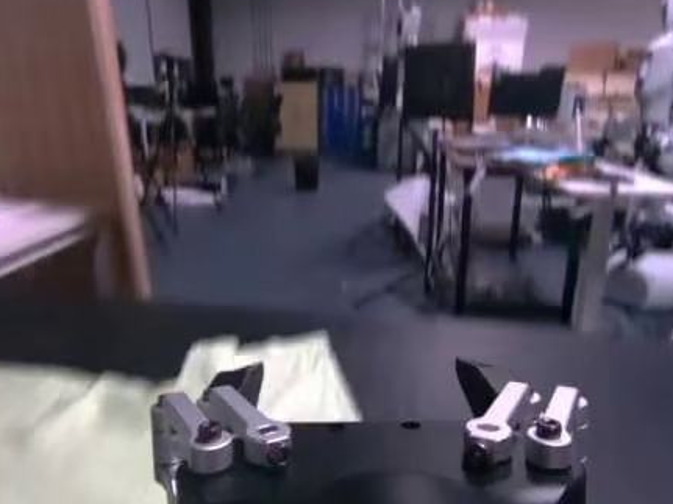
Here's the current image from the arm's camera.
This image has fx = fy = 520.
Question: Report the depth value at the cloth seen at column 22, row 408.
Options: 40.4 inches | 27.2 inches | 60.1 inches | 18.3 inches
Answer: 18.3 inches

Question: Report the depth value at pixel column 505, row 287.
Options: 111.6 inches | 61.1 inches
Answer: 111.6 inches

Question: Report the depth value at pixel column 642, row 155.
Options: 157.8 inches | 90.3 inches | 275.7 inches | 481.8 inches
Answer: 90.3 inches

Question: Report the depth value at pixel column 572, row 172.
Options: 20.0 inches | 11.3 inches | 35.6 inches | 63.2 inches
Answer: 63.2 inches

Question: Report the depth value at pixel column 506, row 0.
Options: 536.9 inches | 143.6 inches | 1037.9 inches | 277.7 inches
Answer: 277.7 inches

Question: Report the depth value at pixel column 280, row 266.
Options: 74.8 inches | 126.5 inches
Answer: 126.5 inches

